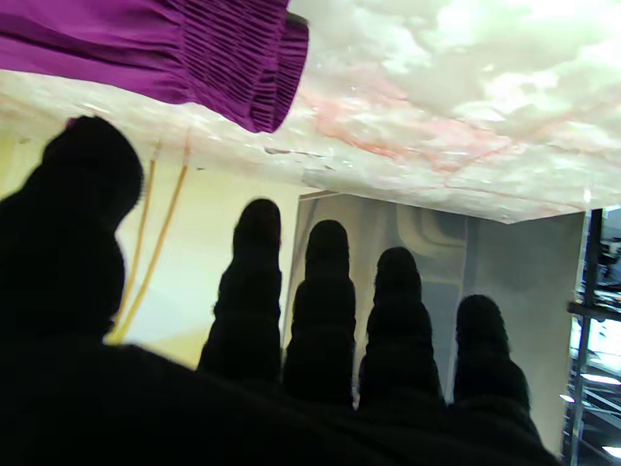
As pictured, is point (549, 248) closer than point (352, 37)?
No

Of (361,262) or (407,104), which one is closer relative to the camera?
(407,104)

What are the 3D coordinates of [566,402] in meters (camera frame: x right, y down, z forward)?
(0.450, 0.297, 0.621)

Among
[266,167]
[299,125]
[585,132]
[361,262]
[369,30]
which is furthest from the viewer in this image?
[361,262]

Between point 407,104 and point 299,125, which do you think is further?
point 299,125

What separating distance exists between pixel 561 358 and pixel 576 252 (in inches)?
7.54

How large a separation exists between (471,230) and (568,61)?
20.88 inches

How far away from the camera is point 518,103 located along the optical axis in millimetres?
222

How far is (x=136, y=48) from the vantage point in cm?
21.8

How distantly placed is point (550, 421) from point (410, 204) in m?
0.455

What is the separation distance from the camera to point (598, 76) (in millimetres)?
181

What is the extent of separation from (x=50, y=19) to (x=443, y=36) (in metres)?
0.222

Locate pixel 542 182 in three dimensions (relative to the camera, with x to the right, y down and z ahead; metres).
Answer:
(0.241, -0.052, 0.367)

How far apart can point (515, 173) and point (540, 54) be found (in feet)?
0.669

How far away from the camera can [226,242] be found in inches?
27.68

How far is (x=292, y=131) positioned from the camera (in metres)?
0.348

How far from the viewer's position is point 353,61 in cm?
20.5

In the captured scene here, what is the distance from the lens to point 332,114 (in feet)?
0.947

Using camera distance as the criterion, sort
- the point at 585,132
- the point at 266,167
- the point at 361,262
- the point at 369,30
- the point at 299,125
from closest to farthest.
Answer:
1. the point at 369,30
2. the point at 585,132
3. the point at 299,125
4. the point at 266,167
5. the point at 361,262

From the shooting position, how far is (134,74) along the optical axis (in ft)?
0.826

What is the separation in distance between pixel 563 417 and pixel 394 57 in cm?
71.7

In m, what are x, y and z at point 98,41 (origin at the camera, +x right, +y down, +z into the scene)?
(-0.134, -0.120, 0.218)

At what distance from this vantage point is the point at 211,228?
0.706m
